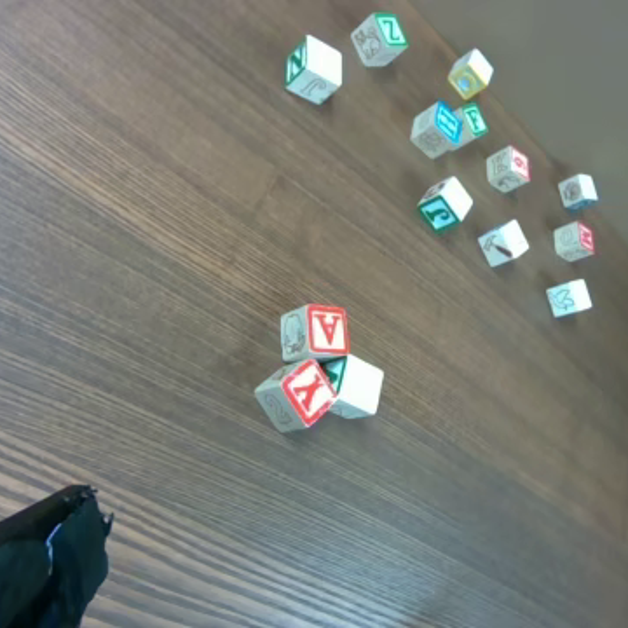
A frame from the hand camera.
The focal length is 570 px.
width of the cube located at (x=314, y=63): 4 centimetres.
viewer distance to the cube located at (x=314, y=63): 39 centimetres.
